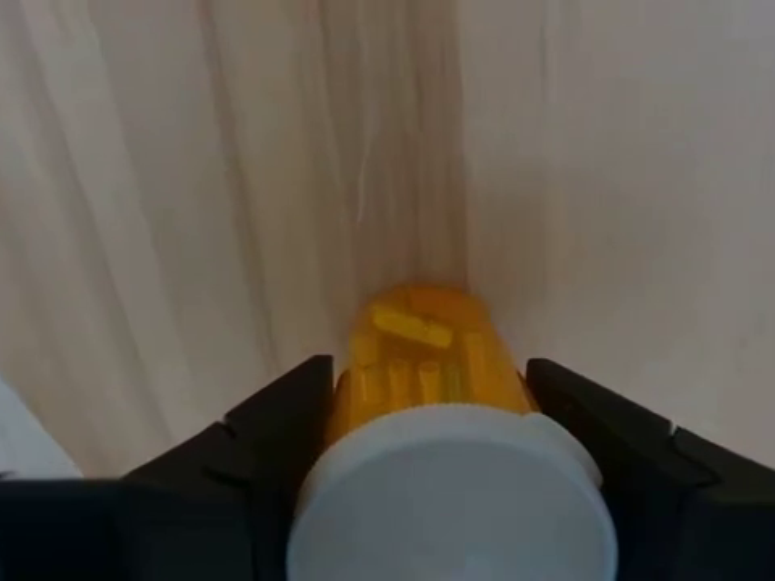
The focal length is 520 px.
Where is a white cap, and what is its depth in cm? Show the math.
Position in the image: (449, 494)
Edges: (302, 493), (598, 493)
Apparent size = 598 - 302 = 296 px
Physical size ≈ 4.0 cm
Depth = focal length * physical size / apparent size = 520 * 4.0 / 296 = 7.0 cm
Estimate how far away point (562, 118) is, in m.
0.113
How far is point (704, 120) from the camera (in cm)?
11.4
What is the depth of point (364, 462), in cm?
6.9
